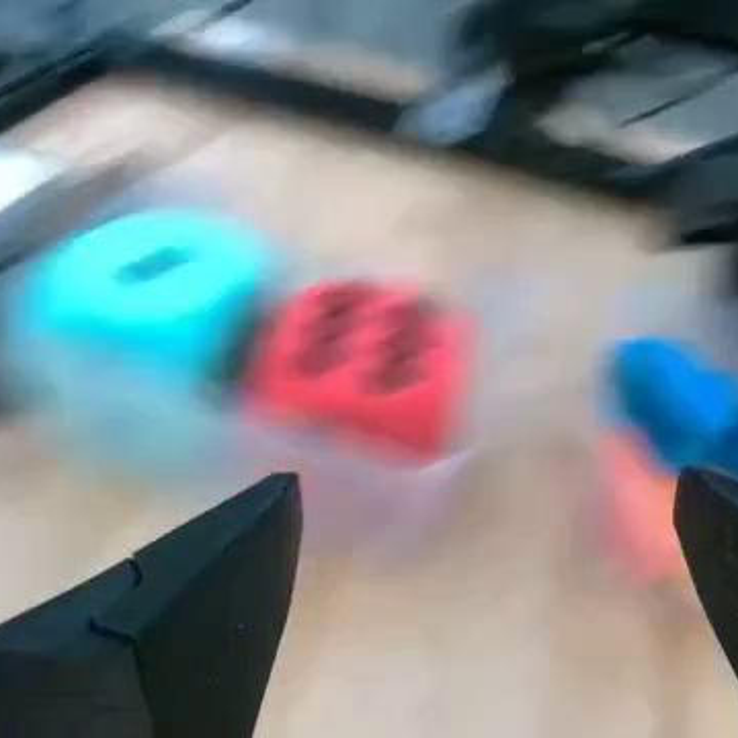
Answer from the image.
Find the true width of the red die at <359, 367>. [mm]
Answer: About 83 millimetres.
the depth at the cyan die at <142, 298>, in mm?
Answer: Estimated at 258 millimetres.
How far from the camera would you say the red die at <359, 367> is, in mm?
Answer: The depth is 254 millimetres.
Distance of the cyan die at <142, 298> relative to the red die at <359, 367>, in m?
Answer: Roughly 0.090 metres in a straight line.
